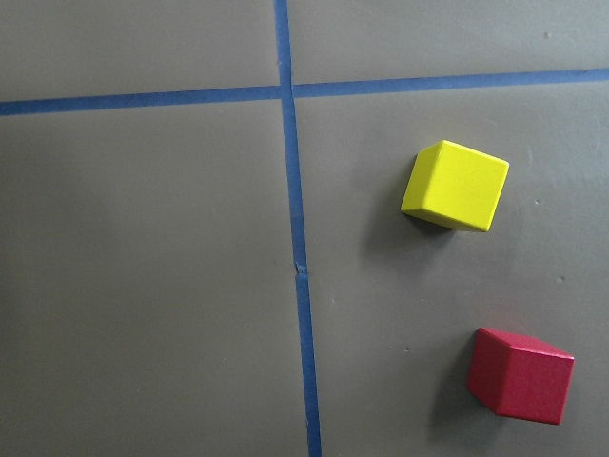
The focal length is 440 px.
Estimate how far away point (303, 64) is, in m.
0.330
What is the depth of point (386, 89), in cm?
33.6
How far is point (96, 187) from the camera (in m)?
0.322
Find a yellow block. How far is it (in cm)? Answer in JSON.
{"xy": [455, 185], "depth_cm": 29.1}
